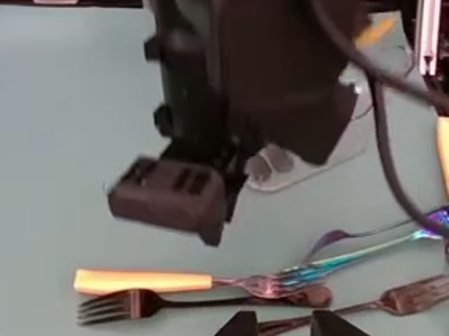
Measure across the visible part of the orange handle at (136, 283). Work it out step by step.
Real size ≈ 11.0 cm
Edges: (74, 281), (211, 286)
Size in pixels = √((211 − 74)² + (286 − 281)²) = 137 px
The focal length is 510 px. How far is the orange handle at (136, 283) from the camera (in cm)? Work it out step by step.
Distance from the camera = focal length × real size / size in pixels = 510 × 11.0 / 137 = 40.9 cm
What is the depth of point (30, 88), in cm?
53.2
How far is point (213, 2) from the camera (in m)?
0.178
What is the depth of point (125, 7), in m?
0.606
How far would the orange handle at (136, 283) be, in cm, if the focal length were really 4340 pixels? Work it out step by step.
Distance from the camera = focal length × real size / size in pixels = 4340 × 11.0 / 137 = 348.5 cm
